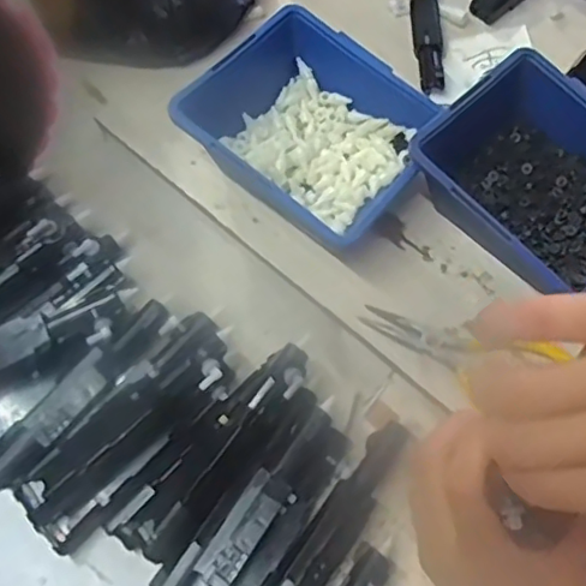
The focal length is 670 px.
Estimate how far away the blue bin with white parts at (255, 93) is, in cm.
43.2
